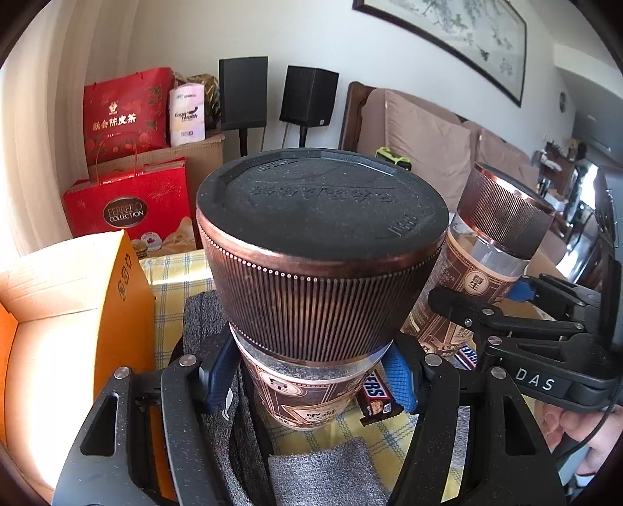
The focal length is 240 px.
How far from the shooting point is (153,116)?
1.332 ft

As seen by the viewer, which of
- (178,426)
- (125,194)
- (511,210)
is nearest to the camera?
(178,426)

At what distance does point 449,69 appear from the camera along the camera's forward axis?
0.884m

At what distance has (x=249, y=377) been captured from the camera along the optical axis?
0.552 feet

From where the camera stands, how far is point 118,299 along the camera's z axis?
13.5cm

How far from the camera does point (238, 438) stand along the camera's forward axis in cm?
12.8

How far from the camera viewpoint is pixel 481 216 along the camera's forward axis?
10.7 centimetres

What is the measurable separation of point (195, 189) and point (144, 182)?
0.162 m

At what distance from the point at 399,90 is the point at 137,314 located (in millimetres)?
1265

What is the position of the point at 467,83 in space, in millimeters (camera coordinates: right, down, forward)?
(970, -1020, 955)

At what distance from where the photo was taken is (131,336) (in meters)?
0.140

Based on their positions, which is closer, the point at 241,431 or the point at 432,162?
the point at 241,431

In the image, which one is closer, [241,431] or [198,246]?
[241,431]

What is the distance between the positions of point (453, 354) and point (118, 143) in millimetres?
698

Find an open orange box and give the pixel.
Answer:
(78, 311)

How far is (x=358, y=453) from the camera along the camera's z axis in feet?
0.393

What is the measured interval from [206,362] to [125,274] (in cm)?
14.8

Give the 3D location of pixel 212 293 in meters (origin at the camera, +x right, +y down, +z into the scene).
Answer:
(-0.094, 0.042, 0.216)
